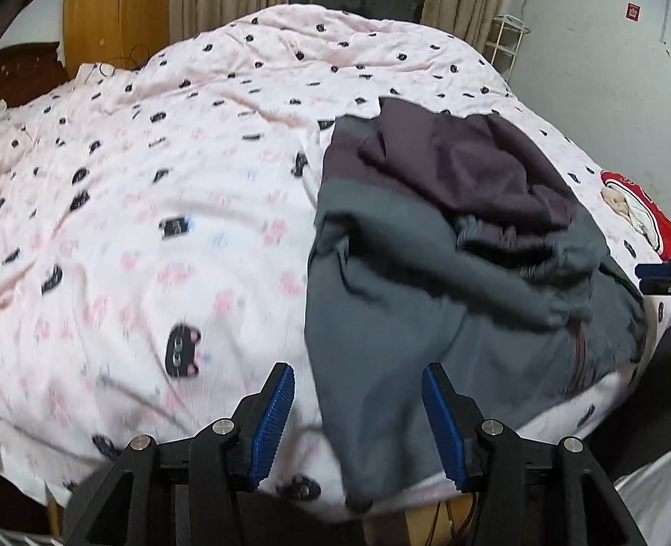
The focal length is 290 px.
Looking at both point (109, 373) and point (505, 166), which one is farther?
point (505, 166)

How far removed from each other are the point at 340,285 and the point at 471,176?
13.2cm

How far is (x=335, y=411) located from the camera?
0.135m

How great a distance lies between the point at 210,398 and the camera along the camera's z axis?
0.138m

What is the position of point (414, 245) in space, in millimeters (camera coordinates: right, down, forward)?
(42, -15, 152)

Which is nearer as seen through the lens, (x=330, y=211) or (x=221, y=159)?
(x=330, y=211)

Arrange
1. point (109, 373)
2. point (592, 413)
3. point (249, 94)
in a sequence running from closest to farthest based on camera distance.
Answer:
point (109, 373)
point (592, 413)
point (249, 94)

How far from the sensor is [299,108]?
423 millimetres

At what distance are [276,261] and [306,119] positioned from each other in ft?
0.954

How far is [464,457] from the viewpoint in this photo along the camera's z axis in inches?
2.31

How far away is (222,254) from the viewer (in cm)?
18.7

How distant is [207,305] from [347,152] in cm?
16.2

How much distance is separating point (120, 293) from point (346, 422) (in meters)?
0.167

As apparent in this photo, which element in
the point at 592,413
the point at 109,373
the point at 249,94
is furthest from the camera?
the point at 249,94

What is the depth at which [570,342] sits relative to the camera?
15.6 centimetres

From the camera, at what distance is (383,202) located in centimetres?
17.2

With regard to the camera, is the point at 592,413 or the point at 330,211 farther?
the point at 592,413

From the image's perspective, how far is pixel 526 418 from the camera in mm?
160

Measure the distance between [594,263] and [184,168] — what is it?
0.383 metres

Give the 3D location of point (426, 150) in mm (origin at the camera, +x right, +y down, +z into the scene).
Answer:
(69, -96, 205)

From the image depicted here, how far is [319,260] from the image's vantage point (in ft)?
0.534

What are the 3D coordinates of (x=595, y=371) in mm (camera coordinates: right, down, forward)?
(218, 79, 162)

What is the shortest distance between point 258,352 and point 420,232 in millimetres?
109
